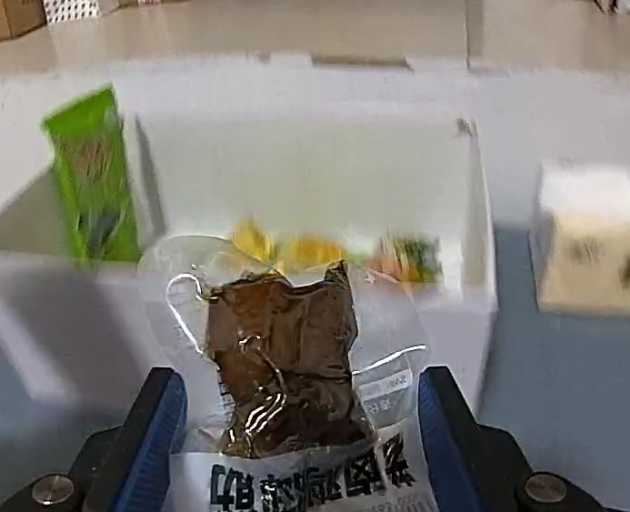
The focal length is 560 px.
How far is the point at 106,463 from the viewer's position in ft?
0.26

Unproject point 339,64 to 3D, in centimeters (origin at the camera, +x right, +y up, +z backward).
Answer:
(2.3, 17.0, -47.6)

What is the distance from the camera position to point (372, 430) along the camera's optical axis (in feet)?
0.38

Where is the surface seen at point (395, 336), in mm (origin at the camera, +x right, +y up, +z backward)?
(20, -20, -135)

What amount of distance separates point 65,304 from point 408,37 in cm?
41.3

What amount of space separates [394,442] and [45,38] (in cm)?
79.4

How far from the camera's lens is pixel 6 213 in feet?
1.02

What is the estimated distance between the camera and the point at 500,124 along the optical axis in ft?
1.53

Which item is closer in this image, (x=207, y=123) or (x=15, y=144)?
(x=207, y=123)

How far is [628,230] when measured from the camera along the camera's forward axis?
0.32 meters

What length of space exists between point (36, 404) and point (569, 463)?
333 mm

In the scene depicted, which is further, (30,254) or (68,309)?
(30,254)

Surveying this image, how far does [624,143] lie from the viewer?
44.1cm

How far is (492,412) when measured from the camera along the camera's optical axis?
31.1 centimetres

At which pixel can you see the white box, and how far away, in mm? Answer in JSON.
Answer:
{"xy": [305, 173], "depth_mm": 425}

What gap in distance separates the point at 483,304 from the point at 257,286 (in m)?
0.12

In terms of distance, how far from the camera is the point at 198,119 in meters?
0.42

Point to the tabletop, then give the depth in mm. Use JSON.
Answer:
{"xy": [605, 409], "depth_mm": 301}

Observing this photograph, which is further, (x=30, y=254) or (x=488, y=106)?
(x=488, y=106)
